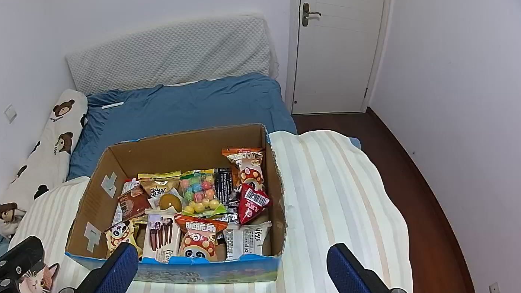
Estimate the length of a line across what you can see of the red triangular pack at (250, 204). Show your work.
Actual size ≈ 4.6 cm
Opposite edges: (238, 203), (268, 207)
Size in the image = sqrt((268 - 238)^2 + (207 - 203)^2) = 30 px
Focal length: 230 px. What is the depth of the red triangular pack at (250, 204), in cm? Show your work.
Depth = focal length * actual size / size in the image = 230 * 4.6 / 30 = 35.3 cm
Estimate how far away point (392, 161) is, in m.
1.589
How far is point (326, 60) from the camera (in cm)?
163.1
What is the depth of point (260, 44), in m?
1.430
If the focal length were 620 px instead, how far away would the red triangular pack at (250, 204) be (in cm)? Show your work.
Depth = focal length * actual size / size in the image = 620 * 4.6 / 30 = 95.1 cm
